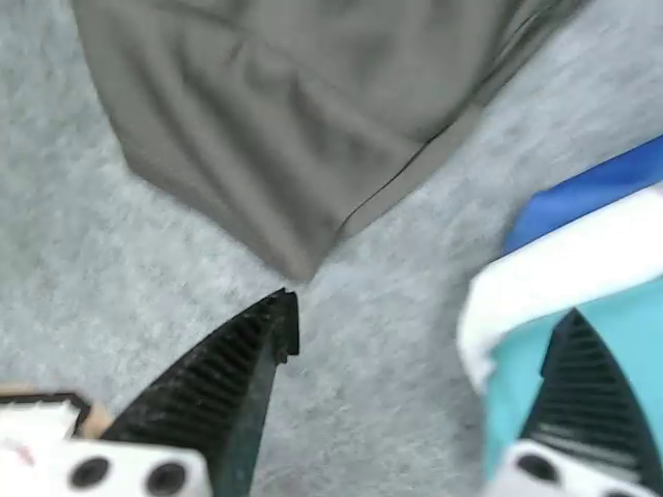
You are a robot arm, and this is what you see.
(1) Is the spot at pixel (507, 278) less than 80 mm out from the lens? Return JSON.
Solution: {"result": false}
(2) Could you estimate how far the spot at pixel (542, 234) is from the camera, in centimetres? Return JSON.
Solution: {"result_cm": 18.3}
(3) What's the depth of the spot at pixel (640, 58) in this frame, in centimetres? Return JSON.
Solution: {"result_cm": 17.4}
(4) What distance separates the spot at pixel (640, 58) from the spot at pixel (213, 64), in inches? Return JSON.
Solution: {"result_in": 6.3}
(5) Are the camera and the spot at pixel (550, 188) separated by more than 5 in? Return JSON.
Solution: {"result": true}
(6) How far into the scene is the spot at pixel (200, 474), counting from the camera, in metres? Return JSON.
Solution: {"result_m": 0.072}
